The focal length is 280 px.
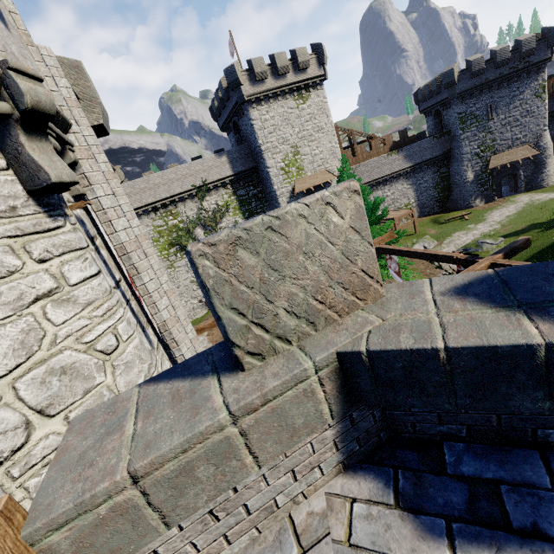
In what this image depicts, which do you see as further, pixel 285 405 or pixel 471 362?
pixel 285 405

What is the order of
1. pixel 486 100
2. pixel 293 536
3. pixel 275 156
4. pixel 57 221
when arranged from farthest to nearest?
pixel 486 100
pixel 275 156
pixel 57 221
pixel 293 536

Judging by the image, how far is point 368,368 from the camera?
1873mm

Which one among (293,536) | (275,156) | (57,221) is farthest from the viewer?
(275,156)

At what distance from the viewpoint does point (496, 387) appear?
160 centimetres

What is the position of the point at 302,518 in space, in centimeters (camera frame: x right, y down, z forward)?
(18, 174, 199)

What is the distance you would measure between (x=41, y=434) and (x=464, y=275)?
16.6 ft

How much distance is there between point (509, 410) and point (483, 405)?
0.13 metres

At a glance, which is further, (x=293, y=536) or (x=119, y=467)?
(x=293, y=536)

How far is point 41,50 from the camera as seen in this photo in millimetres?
7012

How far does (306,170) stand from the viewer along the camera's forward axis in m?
32.3

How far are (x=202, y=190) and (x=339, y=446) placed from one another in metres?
32.2

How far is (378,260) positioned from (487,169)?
3081 centimetres

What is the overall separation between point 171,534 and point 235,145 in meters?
39.8

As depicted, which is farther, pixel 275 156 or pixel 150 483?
pixel 275 156

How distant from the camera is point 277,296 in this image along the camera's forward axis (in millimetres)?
1979

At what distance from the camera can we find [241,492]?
1.86 meters

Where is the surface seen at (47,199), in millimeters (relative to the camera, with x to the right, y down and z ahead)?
(-3397, -1145, 4094)

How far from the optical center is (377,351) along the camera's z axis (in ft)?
5.87

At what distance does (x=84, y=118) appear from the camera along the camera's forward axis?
7.69 metres

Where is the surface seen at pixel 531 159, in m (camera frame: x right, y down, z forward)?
(31.50, -14.54, 34.34)

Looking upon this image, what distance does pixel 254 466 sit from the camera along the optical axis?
6.07 feet

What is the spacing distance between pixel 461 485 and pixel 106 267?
5.87 m
